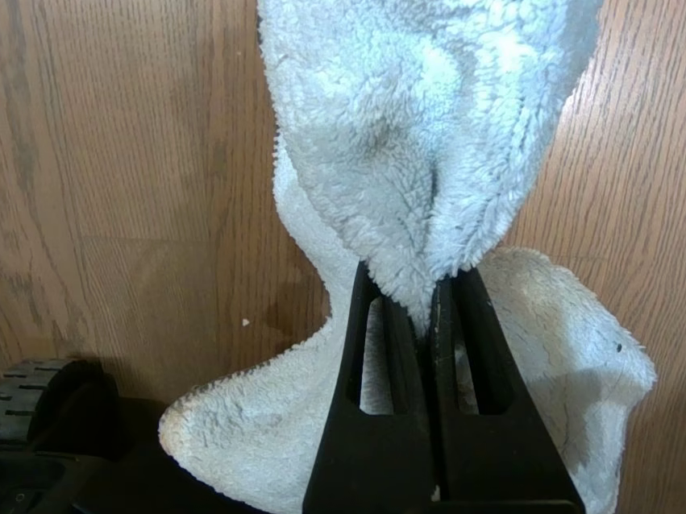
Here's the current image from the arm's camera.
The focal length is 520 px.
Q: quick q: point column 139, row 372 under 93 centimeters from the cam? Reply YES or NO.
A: YES
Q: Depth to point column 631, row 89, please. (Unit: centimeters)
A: about 42.9 centimeters
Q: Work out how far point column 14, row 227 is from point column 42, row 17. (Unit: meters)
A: about 0.198 meters
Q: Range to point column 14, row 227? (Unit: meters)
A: about 0.518 meters
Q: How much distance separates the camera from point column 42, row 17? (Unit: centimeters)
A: about 45.3 centimeters
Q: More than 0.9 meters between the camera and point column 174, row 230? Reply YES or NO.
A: NO
